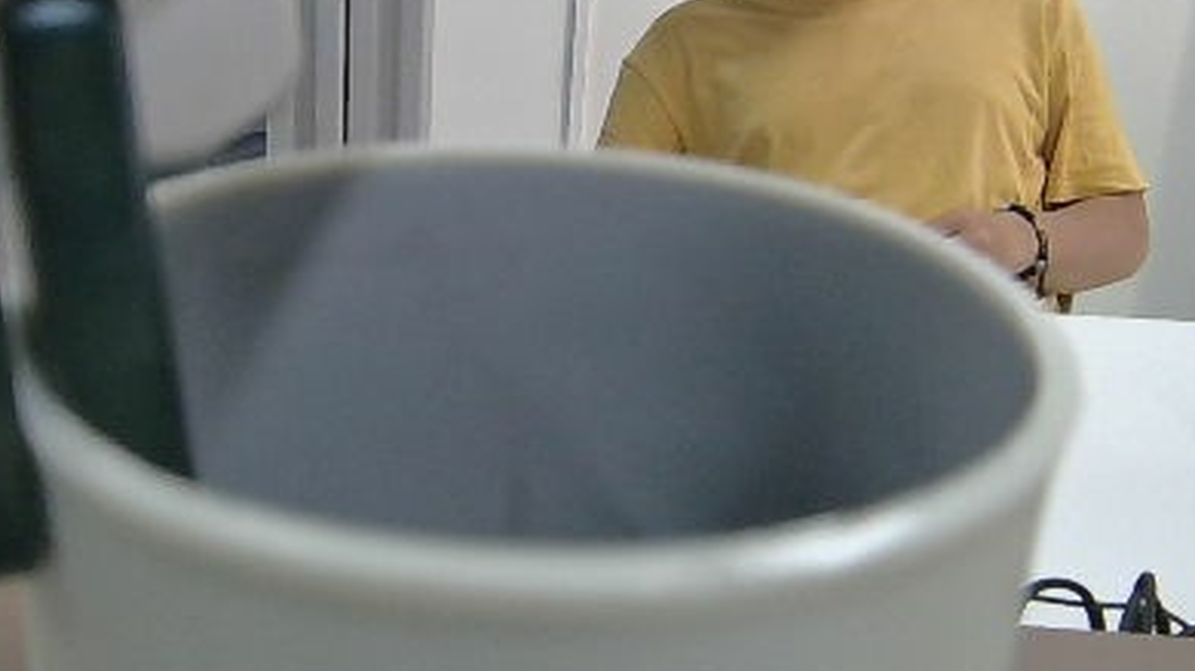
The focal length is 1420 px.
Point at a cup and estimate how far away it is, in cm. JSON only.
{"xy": [562, 629], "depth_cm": 8.8}
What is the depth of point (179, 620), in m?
0.096
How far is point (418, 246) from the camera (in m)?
0.157
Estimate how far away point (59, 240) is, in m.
0.109
